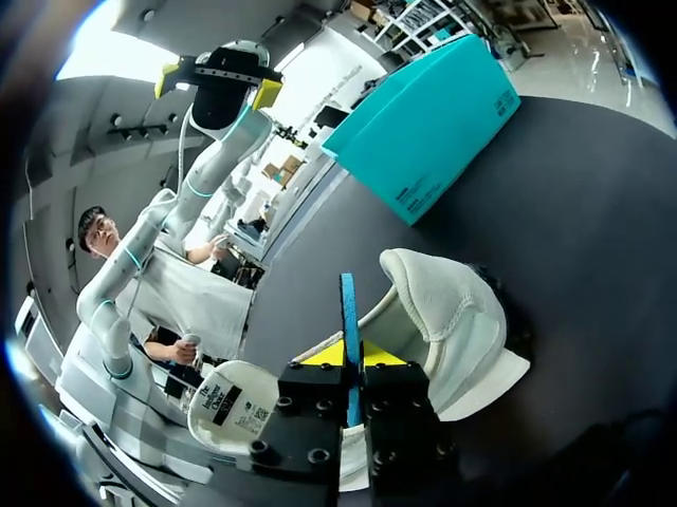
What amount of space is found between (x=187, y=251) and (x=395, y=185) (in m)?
1.157

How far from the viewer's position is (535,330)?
4.64 inches

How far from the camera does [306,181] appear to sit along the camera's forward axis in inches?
58.74

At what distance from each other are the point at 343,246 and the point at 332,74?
4.695m

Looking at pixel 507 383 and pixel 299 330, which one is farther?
pixel 299 330

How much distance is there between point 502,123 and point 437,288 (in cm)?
32.3

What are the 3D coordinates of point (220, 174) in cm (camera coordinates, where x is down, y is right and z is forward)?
(-19.6, -31.0, 41.7)

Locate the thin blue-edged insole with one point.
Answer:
(347, 302)

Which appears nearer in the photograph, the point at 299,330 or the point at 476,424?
the point at 476,424

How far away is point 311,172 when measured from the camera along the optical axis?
152.0 centimetres

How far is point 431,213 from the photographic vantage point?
0.283 meters

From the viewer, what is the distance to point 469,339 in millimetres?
93

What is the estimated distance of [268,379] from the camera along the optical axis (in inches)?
4.95

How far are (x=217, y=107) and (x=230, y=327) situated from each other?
0.875 meters

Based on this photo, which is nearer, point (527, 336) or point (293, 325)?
point (527, 336)

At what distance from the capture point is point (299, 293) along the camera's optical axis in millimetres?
505

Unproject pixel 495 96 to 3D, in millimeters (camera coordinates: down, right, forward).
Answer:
(-239, 205, 209)

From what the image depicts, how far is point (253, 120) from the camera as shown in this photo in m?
0.342
